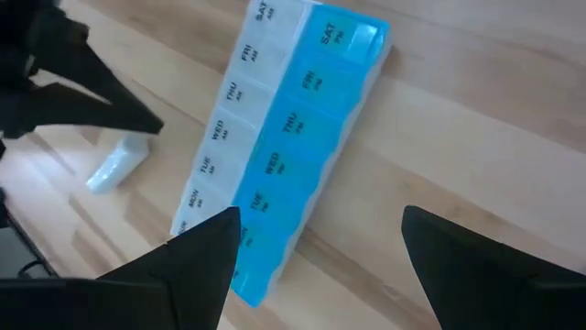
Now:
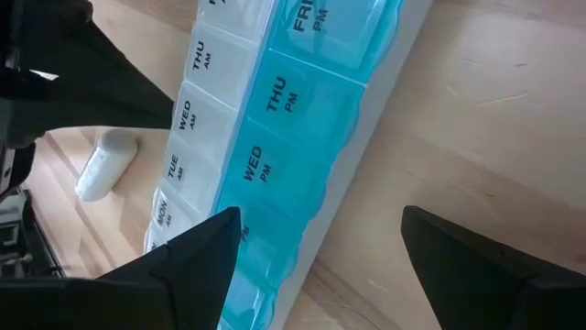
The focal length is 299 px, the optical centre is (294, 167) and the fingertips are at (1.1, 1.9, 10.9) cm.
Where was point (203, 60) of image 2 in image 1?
[235, 95]
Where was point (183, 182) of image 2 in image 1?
[214, 175]
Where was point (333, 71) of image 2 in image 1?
[326, 112]
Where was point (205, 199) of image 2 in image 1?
[231, 188]
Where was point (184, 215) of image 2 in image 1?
[215, 199]
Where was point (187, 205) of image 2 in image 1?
[217, 192]
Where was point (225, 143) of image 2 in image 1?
[249, 150]
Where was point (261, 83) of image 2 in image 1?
[279, 114]
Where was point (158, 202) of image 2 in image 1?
[190, 190]
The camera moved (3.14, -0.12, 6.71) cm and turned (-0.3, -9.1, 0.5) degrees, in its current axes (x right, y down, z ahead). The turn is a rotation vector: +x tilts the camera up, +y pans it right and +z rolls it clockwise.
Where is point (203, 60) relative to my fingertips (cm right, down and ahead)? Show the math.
In image 1: (235, 95)
Lens distortion: small
With the camera's turn undone = (235, 95) rotated by (0.3, 9.1, -0.5) degrees = (283, 95)
Parallax in x = 283 − 203 = 80 px
Pixels from centre = 283 − 294 = -11 px
Depth = (focal length × move right − pixels from centre × move ahead) / parallax = (299 × 3.14 − (-11) × 6.71) / 80 = (938.86 − (-73.81)) / 80 = 1012.67 / 80 = 12.7 cm
Right of the camera = (x − centre x) × depth / focal length = (203 − 294) × 12.7 / 299 = -3.9 cm
Down from the camera = (y − centre y) × depth / focal length = (60 − 167) × 12.7 / 299 = -4.5 cm
From the fingertips = (right, down, depth) − fingertips = (-3.9, -4.5, 12.7) − (1.1, 1.9, 10.9) = (-5.0, -6.4, 1.8) cm
Would the fingertips close on that exact spot? no
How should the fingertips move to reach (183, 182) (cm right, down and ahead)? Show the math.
In image 1: (214, 175)
Lens distortion: small
With the camera's turn undone = (214, 175) rotated by (0.3, 9.1, -0.5) degrees = (263, 174)
Parallax in x = 263 − 183 = 80 px
Pixels from centre = 263 − 294 = -31 px
Depth = (focal length × move right − pixels from centre × move ahead) / parallax = (299 × 3.14 − (-31) × 6.71) / 80 = (938.86 − (-208.01)) / 80 = 1146.87 / 80 = 14.3 cm
Right of the camera = (x − centre x) × depth / focal length = (183 − 294) × 14.3 / 299 = -5.3 cm
Down from the camera = (y − centre y) × depth / focal length = (182 − 167) × 14.3 / 299 = 0.7 cm
From the fingertips = (right, down, depth) − fingertips = (-5.3, 0.7, 14.3) − (1.1, 1.9, 10.9) = (-6.4, -1.2, 3.4) cm
Would the fingertips close on that exact spot? no
